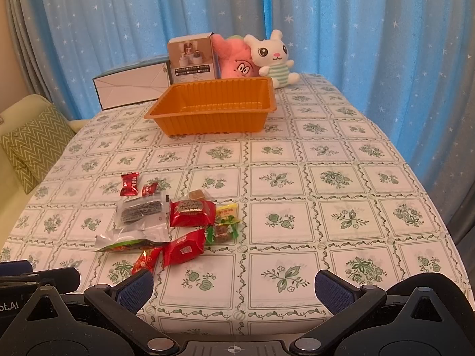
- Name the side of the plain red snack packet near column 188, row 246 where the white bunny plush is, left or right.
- Right
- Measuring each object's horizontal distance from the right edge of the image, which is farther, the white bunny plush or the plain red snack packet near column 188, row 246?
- The plain red snack packet
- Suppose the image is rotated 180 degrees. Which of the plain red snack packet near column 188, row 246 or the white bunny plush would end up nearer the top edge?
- The plain red snack packet
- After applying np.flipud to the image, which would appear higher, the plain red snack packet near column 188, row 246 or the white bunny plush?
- The plain red snack packet
